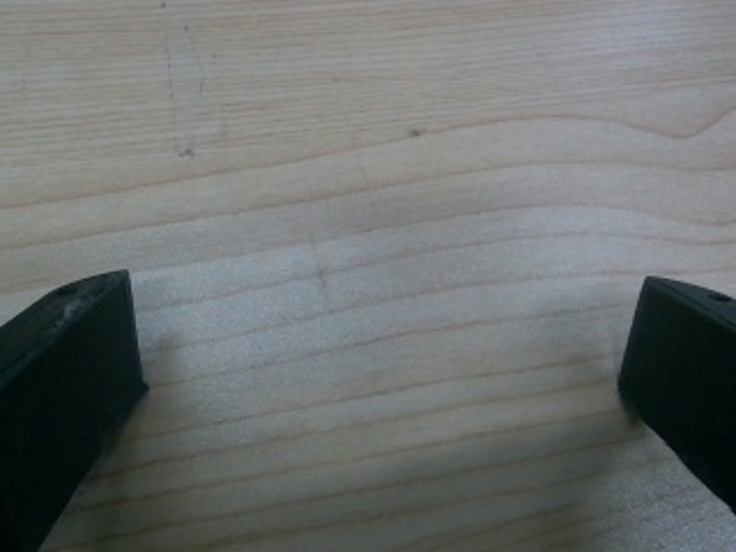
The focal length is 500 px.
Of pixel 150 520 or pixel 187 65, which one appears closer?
pixel 150 520

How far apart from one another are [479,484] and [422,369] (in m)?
0.024

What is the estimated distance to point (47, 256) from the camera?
109 millimetres

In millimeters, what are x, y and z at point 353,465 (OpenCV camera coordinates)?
(-3, 36, 95)

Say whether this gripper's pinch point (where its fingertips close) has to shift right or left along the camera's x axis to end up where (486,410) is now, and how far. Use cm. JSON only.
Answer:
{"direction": "right", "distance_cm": 2.2}

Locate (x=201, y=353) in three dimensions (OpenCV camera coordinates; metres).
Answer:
(-0.035, 0.016, 0.102)

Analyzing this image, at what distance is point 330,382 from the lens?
10.1 cm

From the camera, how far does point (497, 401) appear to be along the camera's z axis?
0.102 m

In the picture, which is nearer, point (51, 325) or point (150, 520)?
point (51, 325)

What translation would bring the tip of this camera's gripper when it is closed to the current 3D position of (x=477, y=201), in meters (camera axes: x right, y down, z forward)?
(0.024, -0.025, 0.007)

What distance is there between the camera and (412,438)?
9.8cm

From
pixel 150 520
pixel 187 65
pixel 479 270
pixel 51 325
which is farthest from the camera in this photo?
pixel 187 65

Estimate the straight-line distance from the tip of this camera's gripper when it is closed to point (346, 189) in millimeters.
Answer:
29

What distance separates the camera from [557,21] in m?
0.145

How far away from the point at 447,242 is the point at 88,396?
0.077 meters

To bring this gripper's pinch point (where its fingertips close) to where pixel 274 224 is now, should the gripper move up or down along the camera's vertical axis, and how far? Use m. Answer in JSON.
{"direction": "up", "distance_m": 0.019}

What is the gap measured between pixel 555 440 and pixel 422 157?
0.227 feet

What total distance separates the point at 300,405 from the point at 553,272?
6.3cm

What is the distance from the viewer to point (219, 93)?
0.129 m

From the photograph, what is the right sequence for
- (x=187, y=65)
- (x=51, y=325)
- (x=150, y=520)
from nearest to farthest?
(x=51, y=325), (x=150, y=520), (x=187, y=65)

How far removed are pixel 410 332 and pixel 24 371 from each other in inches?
2.72

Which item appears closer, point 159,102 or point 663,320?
point 663,320

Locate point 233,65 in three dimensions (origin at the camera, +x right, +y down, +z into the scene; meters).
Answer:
(-0.037, -0.057, 0.133)

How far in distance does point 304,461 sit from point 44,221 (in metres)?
0.082

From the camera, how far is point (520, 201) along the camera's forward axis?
12.2 centimetres

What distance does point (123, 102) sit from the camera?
0.127m

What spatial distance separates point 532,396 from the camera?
10.3 cm
